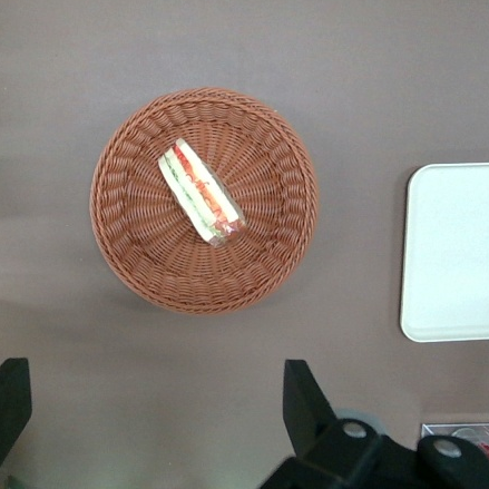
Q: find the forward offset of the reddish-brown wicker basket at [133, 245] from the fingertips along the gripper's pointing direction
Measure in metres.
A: 0.435 m
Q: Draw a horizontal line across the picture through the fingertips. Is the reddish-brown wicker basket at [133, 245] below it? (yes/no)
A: No
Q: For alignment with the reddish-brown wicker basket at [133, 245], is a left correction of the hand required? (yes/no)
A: Yes
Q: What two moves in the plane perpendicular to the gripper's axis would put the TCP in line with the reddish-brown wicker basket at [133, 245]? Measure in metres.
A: Left: 0.068 m; down: 0.045 m
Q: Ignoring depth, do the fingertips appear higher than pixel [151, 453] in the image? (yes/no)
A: Yes
